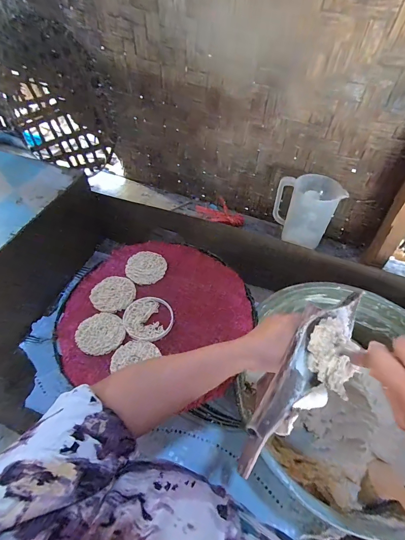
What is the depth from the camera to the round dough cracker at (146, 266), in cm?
62.5
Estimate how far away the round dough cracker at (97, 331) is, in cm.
52.7
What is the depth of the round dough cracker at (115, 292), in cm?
58.0
